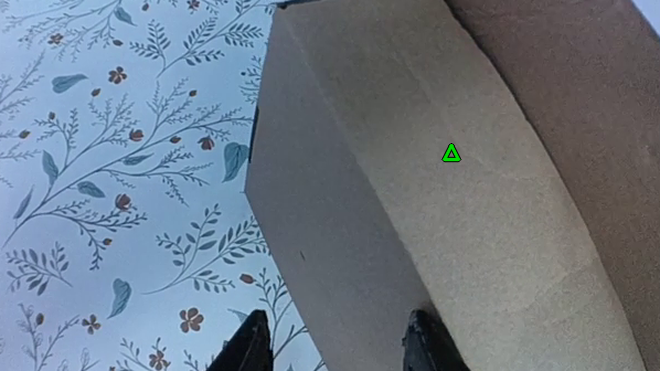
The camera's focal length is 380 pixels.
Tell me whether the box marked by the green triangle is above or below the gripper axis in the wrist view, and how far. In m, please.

Jog 0.038 metres up.

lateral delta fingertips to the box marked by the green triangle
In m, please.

I'd say 0.032 metres right.

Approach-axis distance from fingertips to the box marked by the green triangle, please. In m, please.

The box marked by the green triangle is 0.032 metres ahead.

